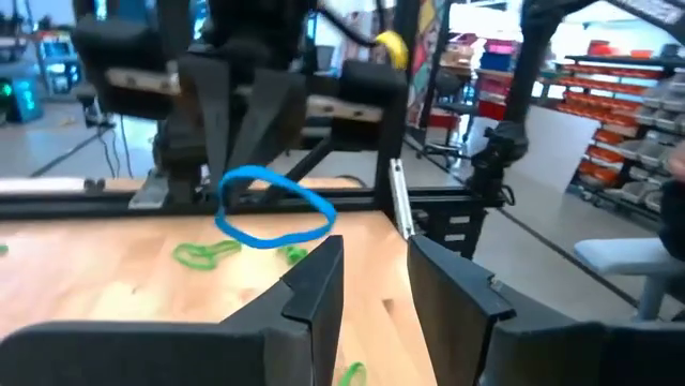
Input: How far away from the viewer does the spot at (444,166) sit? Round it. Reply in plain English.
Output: Maybe 360 cm.
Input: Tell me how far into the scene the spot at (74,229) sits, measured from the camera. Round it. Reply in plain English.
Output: That's 51 cm.
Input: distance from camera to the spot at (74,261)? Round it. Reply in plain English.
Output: Somewhere near 45 cm.
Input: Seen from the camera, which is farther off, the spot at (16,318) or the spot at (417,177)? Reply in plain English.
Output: The farther one is the spot at (417,177).
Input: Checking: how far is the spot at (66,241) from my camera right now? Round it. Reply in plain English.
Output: 49 cm or so.
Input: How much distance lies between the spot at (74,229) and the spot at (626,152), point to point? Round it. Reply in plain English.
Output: Best guess: 369 cm.
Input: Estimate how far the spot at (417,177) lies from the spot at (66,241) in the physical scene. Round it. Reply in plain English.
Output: My estimate is 296 cm.
